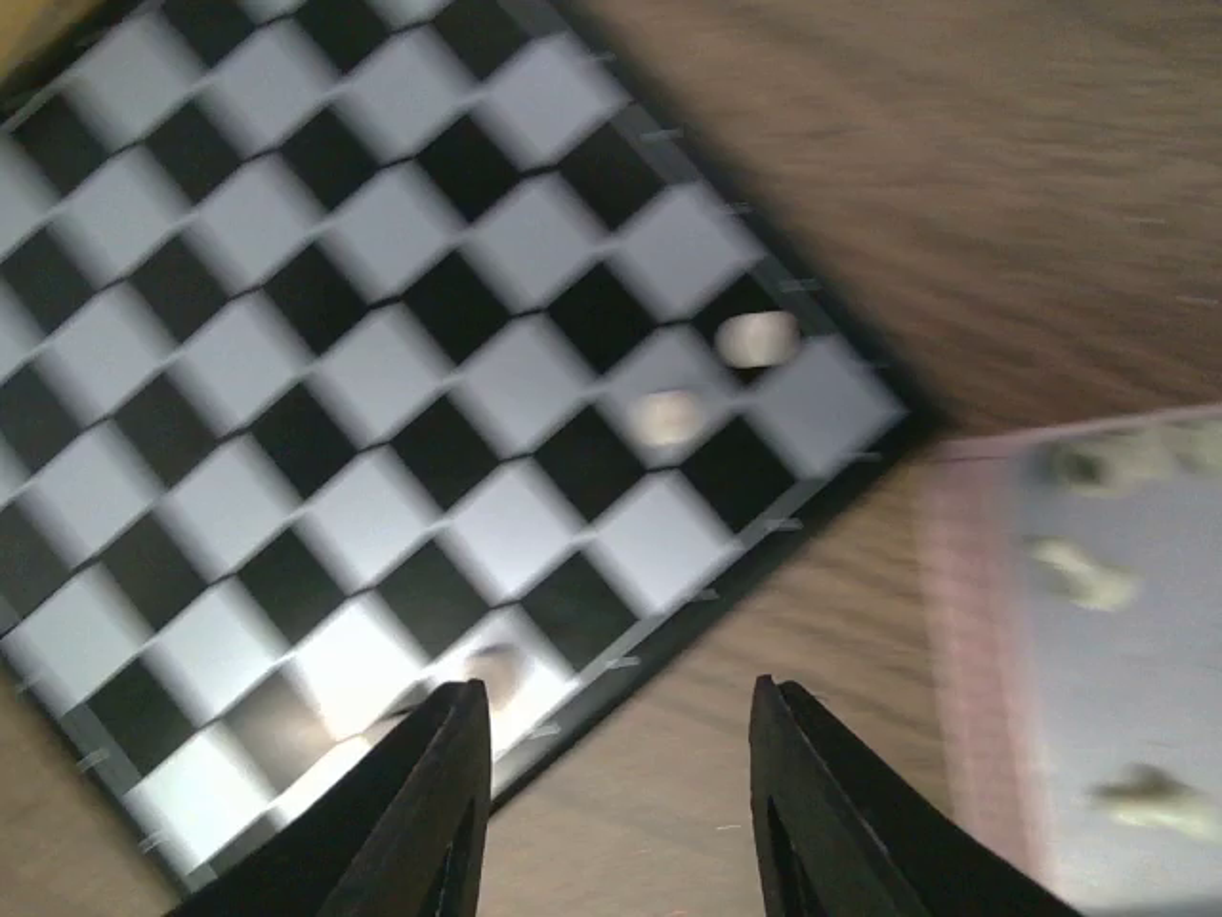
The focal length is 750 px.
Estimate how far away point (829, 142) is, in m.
0.24
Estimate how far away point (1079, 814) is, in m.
0.23
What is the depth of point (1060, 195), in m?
0.24
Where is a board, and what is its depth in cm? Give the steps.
Position in the image: (358, 268)
Edges: (58, 63), (610, 710)
Span in pixels = sqrt((610 - 58)^2 + (710 - 63)^2) = 850 px
Real span: about 27.2 cm
Depth = focal length * real span / span in pixels = 750 * 27.2 / 850 = 24.0 cm
